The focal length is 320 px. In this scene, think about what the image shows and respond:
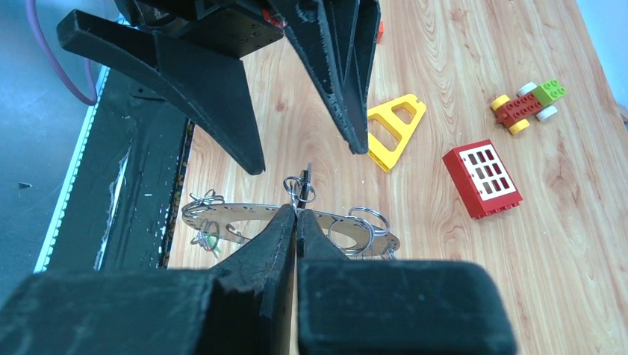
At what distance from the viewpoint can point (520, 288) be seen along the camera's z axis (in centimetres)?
42.0

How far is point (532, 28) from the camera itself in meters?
0.615

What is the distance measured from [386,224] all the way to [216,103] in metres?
0.296

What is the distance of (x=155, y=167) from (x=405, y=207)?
33.5cm

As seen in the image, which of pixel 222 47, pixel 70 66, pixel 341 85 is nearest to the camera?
pixel 341 85

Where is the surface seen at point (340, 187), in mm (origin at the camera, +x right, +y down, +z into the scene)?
(35, 14, 438)

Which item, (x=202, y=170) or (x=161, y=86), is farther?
(x=202, y=170)

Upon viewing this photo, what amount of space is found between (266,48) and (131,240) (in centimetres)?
34.1

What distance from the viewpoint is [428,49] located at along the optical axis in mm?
556

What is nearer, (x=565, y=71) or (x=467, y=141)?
(x=467, y=141)

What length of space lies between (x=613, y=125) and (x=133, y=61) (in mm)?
721

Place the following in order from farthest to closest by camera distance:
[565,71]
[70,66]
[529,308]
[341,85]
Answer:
[565,71], [70,66], [529,308], [341,85]

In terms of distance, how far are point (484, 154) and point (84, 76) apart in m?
0.572

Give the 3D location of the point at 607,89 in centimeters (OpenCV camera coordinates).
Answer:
(53.3, -16.1, 58.1)

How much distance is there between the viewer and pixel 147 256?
1.220 ft

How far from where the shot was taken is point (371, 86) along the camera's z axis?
0.509 meters

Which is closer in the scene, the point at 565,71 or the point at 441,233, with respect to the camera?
the point at 441,233

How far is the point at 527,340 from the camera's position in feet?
1.302

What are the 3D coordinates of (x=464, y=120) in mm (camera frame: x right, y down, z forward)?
(240, -91, 510)

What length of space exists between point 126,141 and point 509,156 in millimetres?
555

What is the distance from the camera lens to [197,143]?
0.432 metres

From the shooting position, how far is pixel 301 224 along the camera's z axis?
0.118 meters

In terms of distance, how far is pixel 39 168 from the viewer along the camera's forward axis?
1.272 feet
